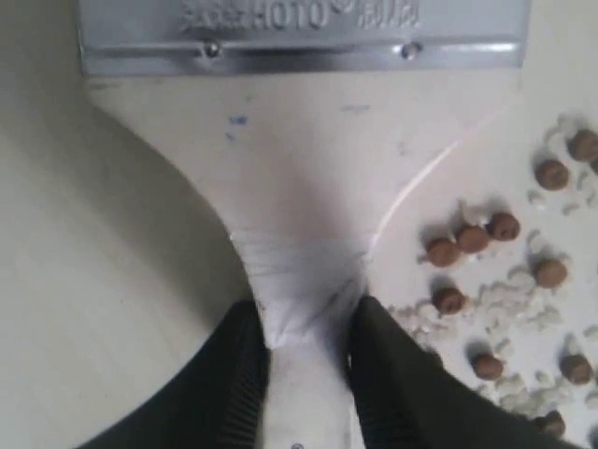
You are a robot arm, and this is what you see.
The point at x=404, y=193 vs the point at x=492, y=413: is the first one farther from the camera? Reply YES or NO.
YES
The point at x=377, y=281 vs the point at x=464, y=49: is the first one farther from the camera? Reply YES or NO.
YES
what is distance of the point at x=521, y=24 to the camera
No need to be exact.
0.09 m, roughly.
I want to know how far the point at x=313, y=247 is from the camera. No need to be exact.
I'd estimate 0.10 m.
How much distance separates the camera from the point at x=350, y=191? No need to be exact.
Depth: 0.10 m.
